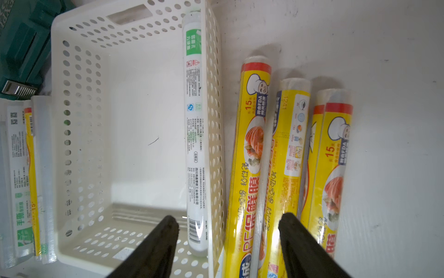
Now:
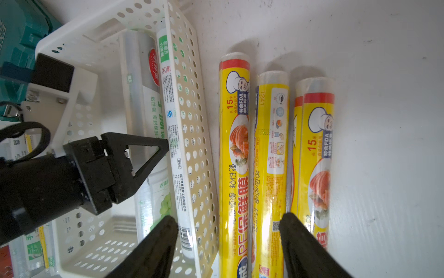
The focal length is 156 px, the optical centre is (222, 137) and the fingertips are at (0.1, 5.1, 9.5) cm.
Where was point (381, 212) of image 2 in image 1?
[384, 219]
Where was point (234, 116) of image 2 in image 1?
[252, 117]
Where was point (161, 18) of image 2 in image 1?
[190, 12]
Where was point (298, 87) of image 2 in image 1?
[320, 96]
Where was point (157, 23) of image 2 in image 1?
[186, 15]
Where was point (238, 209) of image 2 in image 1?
[246, 207]
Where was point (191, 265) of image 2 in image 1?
[198, 257]
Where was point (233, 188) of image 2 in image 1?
[244, 185]
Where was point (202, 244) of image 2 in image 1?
[213, 237]
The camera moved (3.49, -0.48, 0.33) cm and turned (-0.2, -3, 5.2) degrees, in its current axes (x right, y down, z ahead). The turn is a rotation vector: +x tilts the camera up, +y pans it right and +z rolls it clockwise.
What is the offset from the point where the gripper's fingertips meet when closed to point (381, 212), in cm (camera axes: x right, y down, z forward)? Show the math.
In image 1: (384, 219)
Lens distortion: small
Without the rotation = (384, 219) rotated by (0.2, 3, -5.2) degrees = (409, 207)
Disparity in x = 409 − 381 = 28 px
Pixels from centre = 409 − 222 = 187 px
Depth = (focal length × move right − pixels from centre × move ahead) / disparity = (156 × 3.49 − 187 × 0.33) / 28 = (544.44 − 61.71) / 28 = 482.73 / 28 = 17.2 cm
Right of the camera ≈ 17.6 cm
Down from the camera ≈ 7.8 cm
From the fingertips = (right, down, depth) − fingertips = (17.6, 7.8, 17.2) − (0.1, 5.1, 9.5) = (17.5, 2.7, 7.7) cm
Would closing now pinch that exact spot? no
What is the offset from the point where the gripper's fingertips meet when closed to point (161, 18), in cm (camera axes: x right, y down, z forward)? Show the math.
In image 1: (190, 12)
Lens distortion: small
Without the rotation = (190, 12) rotated by (0.2, 3, -5.2) degrees = (187, 16)
Disparity in x = 187 − 161 = 26 px
Pixels from centre = 187 − 222 = -35 px
Depth = (focal length × move right − pixels from centre × move ahead) / disparity = (156 × 3.49 − (-35) × 0.33) / 26 = (544.44 − (-11.55)) / 26 = 555.99 / 26 = 21.4 cm
Right of the camera ≈ -8.4 cm
Down from the camera ≈ -15.1 cm
From the fingertips = (right, down, depth) − fingertips = (-8.4, -15.1, 21.4) − (0.1, 5.1, 9.5) = (-8.5, -20.2, 11.9) cm
Would closing now pinch that exact spot? no
